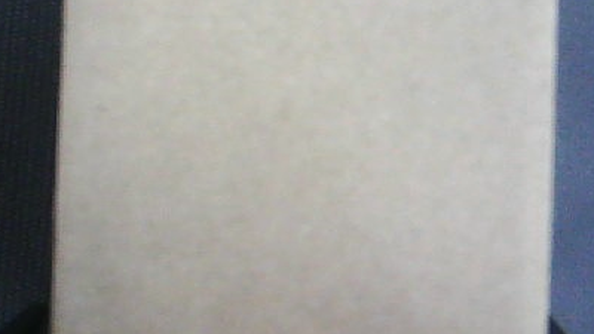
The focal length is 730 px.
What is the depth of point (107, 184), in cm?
7.6
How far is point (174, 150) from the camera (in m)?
0.08
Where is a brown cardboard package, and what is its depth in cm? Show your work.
Pixel: (308, 98)
Endpoints: (59, 162), (550, 176)
Apparent span = sqrt((550 - 59)^2 + (176 - 162)^2) = 491 px
True span: about 5.1 cm
Depth = focal length * true span / apparent span = 730 * 5.1 / 491 = 7.6 cm
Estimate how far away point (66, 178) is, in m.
0.08
